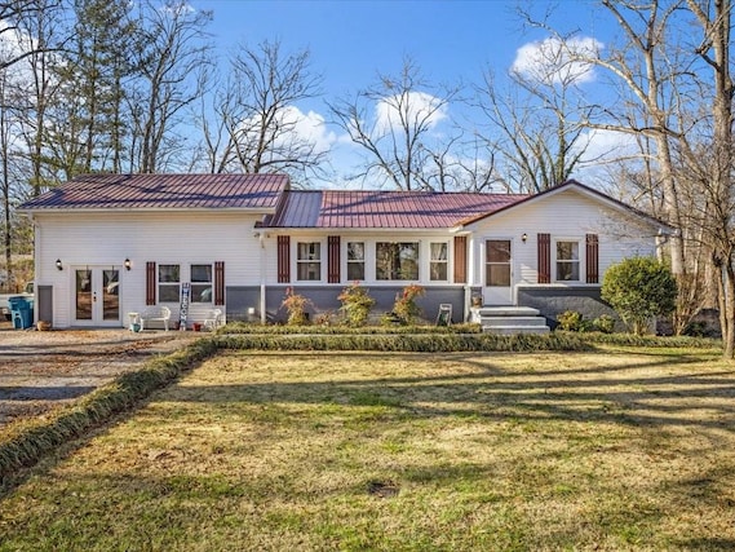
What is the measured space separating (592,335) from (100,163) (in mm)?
21910

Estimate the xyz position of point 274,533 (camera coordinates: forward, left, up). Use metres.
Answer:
(3.46, 0.65, -1.79)

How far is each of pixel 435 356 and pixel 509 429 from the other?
530 cm

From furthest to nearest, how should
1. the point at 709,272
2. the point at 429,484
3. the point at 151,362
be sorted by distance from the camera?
the point at 709,272 → the point at 151,362 → the point at 429,484

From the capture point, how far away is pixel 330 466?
4.69m

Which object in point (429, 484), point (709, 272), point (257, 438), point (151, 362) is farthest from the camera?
point (709, 272)

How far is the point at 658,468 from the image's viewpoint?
4669mm

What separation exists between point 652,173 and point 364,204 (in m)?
13.1

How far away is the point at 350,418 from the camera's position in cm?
626

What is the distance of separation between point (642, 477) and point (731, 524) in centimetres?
87

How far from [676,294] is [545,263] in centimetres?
347

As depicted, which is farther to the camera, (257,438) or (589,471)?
(257,438)

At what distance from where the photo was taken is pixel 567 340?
1201 centimetres

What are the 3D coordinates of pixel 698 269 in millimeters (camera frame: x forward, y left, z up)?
(13472, -9048, 175)

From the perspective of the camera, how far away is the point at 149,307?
1531 cm

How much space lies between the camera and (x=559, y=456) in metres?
4.96

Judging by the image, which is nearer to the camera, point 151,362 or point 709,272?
point 151,362

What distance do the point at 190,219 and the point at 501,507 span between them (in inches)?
534

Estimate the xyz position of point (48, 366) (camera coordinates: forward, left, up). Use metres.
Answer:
(9.38, 6.03, -1.71)

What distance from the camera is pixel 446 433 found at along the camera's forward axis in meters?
5.67

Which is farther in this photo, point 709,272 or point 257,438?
point 709,272

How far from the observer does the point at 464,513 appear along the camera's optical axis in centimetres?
375

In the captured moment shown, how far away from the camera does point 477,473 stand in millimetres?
4532
